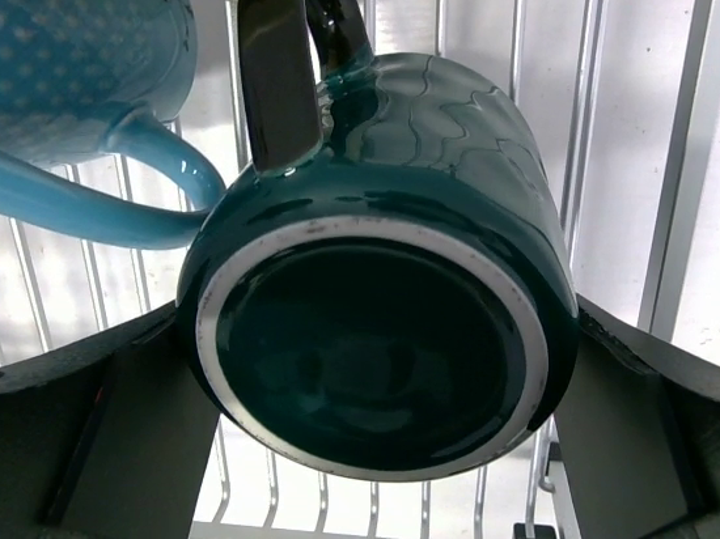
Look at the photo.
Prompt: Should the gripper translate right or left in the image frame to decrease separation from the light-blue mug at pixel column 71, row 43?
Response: left

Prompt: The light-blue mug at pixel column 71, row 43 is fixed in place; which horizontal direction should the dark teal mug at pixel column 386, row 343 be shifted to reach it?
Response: left

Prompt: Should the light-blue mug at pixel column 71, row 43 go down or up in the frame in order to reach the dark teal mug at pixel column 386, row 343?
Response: down

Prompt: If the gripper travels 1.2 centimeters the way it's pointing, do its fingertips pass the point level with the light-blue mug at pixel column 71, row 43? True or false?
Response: False

